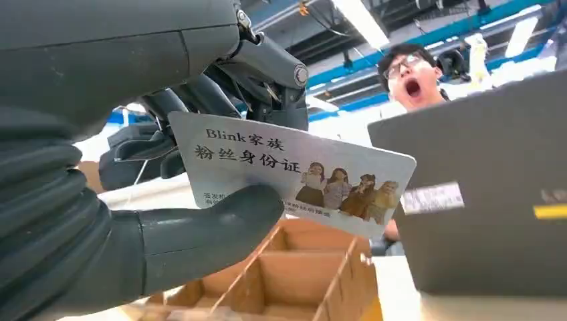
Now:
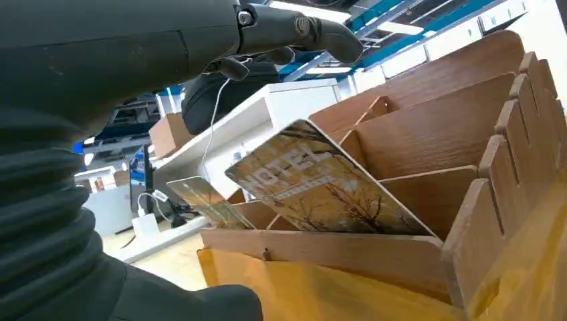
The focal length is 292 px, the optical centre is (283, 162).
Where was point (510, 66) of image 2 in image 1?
hidden
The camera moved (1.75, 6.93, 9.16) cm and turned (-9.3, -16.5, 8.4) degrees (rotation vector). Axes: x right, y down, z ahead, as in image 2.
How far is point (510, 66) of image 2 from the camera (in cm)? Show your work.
In image 1: hidden, so can't triangulate
Estimated depth ≈ 19.1 cm
